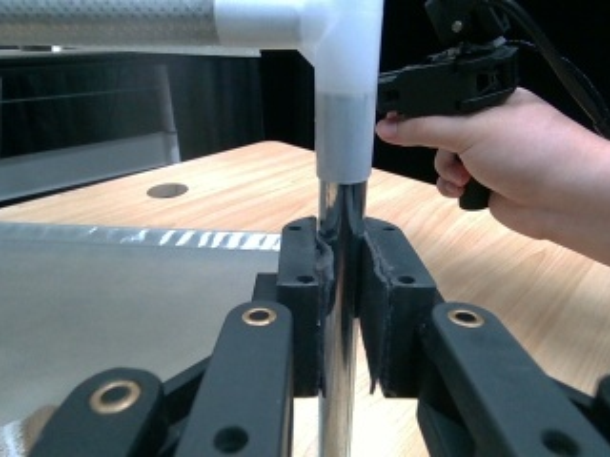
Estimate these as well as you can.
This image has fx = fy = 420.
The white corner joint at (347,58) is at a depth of 7 centimeters.
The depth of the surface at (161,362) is 26 centimeters.
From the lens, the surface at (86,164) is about 163 centimeters away.
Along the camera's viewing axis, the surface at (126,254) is 38 centimeters out.
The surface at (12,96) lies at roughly 154 centimeters from the camera.
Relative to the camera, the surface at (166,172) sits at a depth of 57 centimeters.
